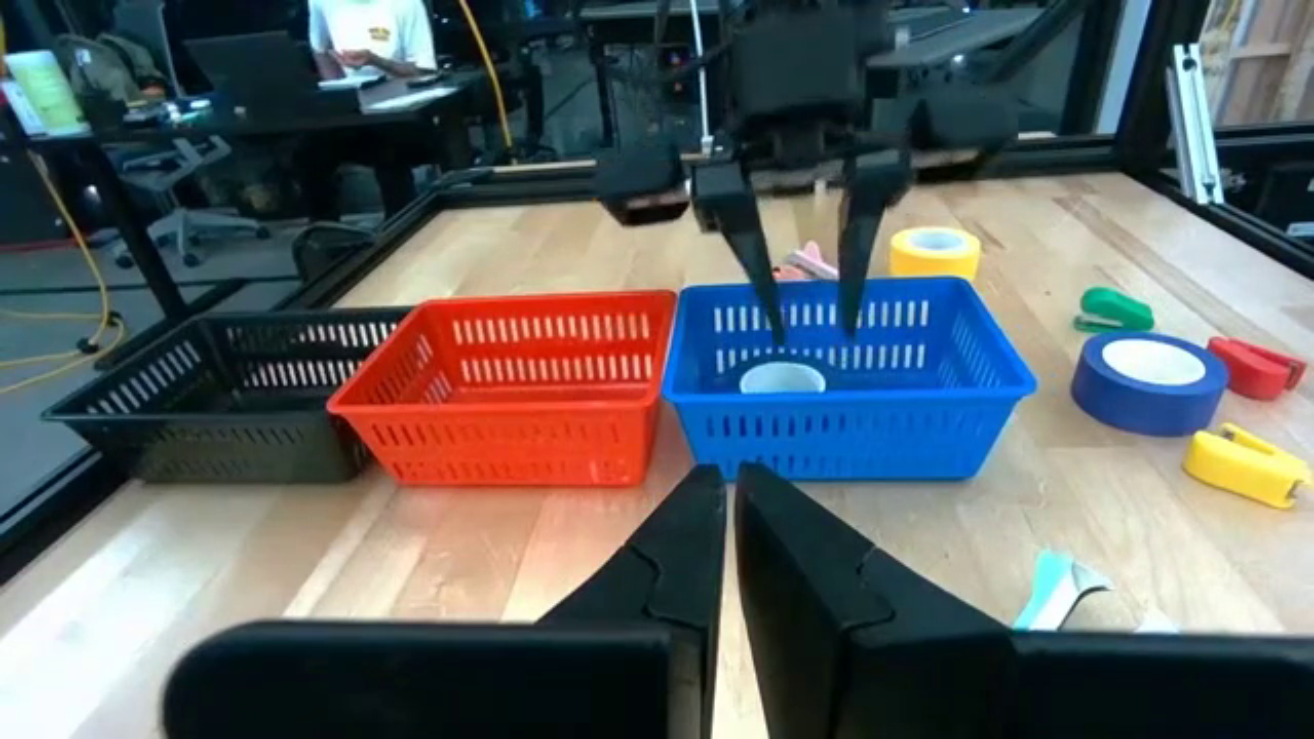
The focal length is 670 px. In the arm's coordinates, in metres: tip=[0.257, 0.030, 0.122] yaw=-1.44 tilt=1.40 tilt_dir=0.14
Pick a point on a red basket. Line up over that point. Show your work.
Red basket: pixel (514, 380)
Spot straight below the gripper: below the image
Offset right in the image ≈ -0.110 m
Offset up in the image ≈ 0.266 m
Image right, in the arm's axes = (cos(yaw), sin(yaw)) = (cos(-1.44), sin(-1.44)) = (0.130, -0.991)
Image up, in the arm's axes = (-sin(yaw), cos(yaw)) = (0.991, 0.130)
Move = offset right × image right + offset up × image up = -0.110 × (0.130, -0.991) + 0.266 × (0.991, 0.130) = (0.249, 0.144) m
Goal = tip + move = (0.257, 0.030) + (0.249, 0.144) = (0.506, 0.174) m
Length of the move = √(0.249² + 0.144²) = 0.288 m
Lined up to begin with (within 0.02 m)? 0.288 ≥ 0.02, so no
